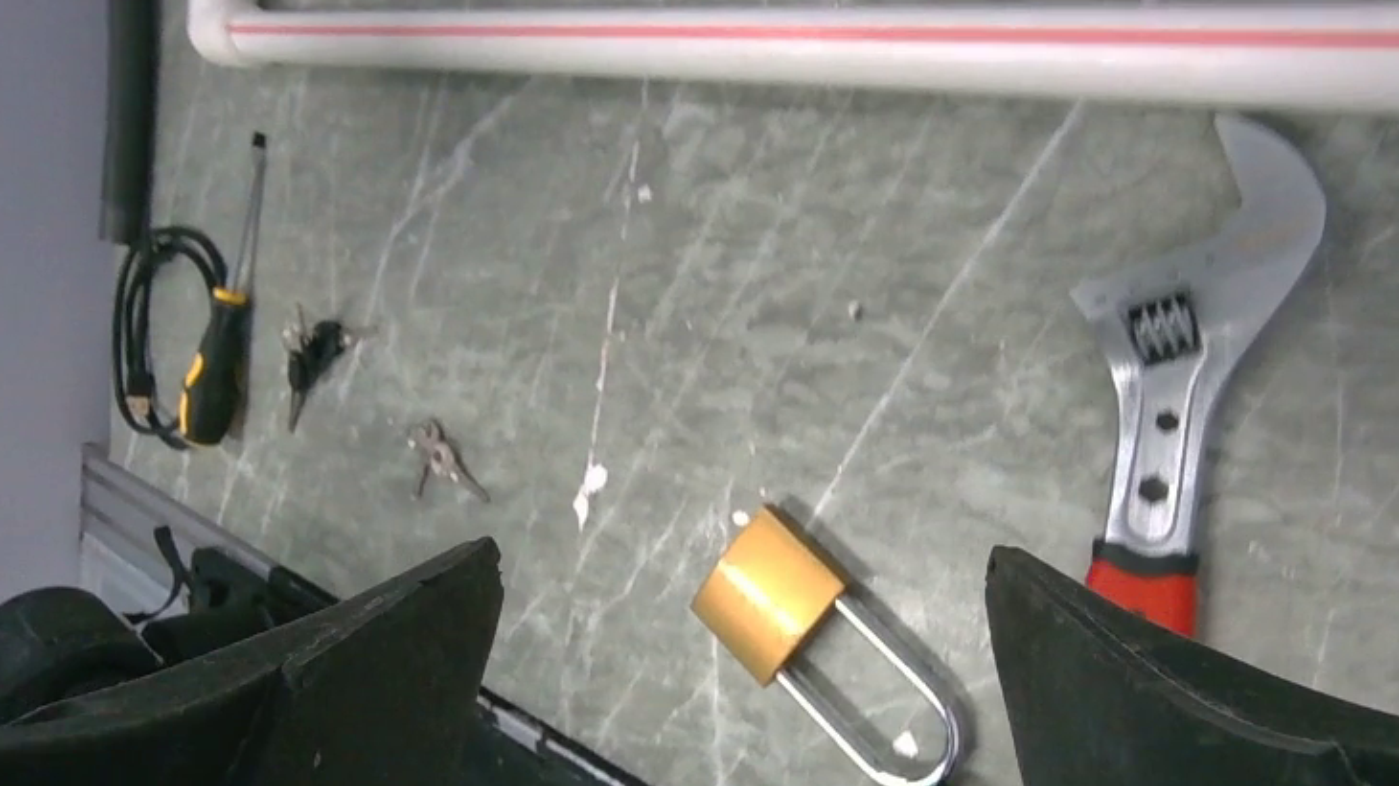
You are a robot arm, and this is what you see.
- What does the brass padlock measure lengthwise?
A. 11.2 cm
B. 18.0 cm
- A. 11.2 cm
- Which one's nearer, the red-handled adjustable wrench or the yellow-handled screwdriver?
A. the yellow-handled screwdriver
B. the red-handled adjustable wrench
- B. the red-handled adjustable wrench
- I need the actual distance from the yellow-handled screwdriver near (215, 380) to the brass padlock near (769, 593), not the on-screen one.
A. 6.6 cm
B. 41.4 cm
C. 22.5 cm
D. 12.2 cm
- B. 41.4 cm
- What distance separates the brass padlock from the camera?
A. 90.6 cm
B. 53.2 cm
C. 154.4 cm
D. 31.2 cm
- D. 31.2 cm
